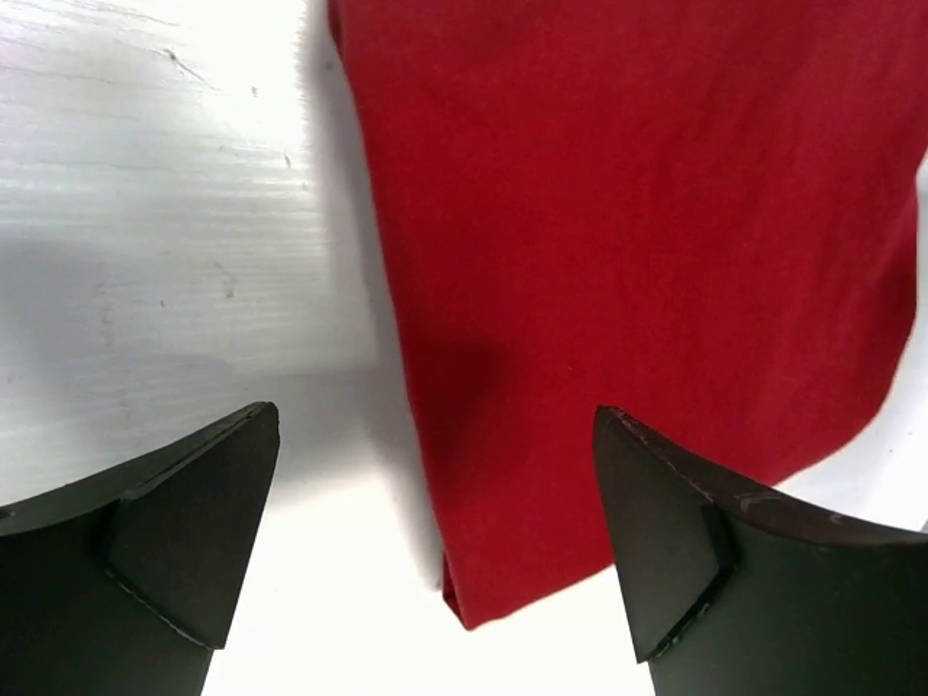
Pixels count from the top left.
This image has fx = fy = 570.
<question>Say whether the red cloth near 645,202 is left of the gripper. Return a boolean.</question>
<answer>false</answer>
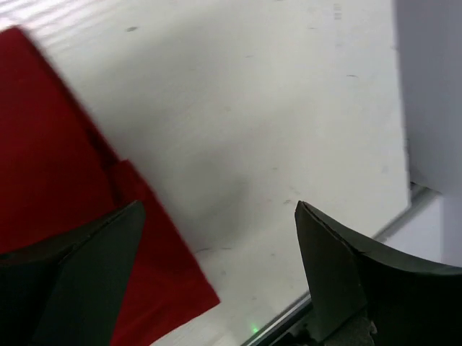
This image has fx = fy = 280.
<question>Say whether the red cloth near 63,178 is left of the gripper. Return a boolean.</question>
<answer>true</answer>
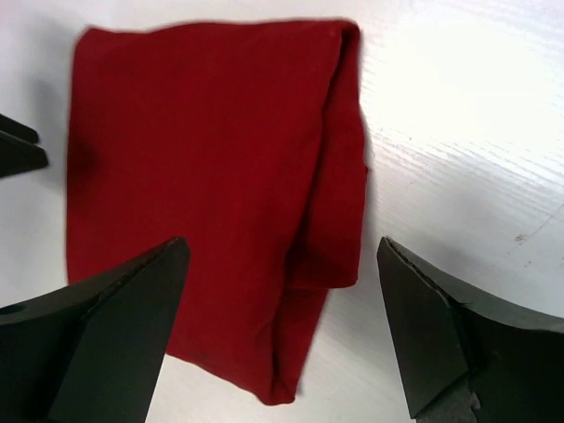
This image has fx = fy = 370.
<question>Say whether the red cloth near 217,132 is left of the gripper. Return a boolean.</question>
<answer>true</answer>
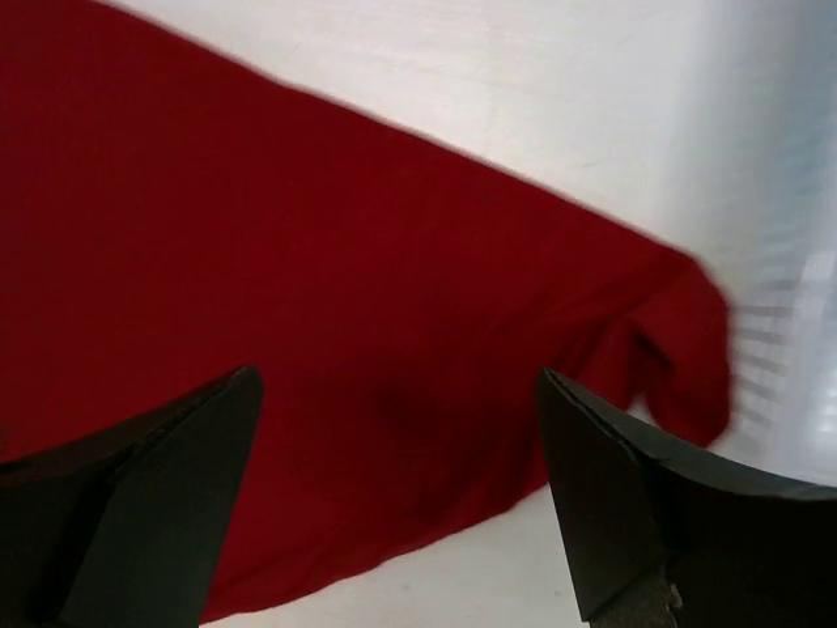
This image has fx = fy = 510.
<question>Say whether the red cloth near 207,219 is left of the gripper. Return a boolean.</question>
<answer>true</answer>
